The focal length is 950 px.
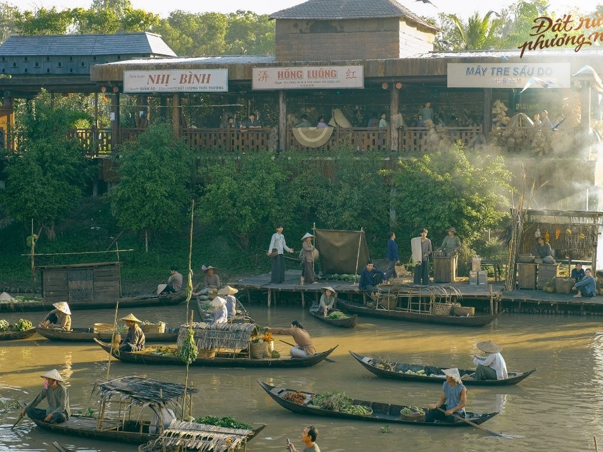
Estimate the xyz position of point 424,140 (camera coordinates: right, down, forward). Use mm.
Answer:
(3720, -2586, 28731)

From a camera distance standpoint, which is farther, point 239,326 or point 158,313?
point 158,313

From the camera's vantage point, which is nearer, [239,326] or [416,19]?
[239,326]

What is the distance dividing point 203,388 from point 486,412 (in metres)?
5.15

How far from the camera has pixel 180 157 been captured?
96.8ft

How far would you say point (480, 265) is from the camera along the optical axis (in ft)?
84.7

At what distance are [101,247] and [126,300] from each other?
4702mm

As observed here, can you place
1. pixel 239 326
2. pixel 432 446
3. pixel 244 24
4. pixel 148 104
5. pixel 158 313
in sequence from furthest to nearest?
1. pixel 244 24
2. pixel 148 104
3. pixel 158 313
4. pixel 239 326
5. pixel 432 446

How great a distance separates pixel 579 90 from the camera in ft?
91.2

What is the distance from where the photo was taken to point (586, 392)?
55.7 feet

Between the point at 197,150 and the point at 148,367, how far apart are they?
1294cm

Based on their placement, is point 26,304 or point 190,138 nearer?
point 26,304

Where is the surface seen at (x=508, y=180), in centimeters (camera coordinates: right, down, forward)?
(600, -131, 2743)

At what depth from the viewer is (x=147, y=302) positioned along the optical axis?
25233 mm

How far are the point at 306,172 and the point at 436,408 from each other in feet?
49.2

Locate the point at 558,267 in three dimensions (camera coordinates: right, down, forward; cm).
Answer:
(689, 111, 2536)

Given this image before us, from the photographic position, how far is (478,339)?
21.5 meters

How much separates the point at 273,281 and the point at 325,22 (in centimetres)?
934

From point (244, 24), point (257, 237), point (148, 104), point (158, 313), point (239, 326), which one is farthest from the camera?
point (244, 24)

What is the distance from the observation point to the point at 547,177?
89.5 feet

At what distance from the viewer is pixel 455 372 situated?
14780 mm

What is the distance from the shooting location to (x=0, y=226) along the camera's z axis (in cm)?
3182

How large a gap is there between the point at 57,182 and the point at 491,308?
1395 centimetres
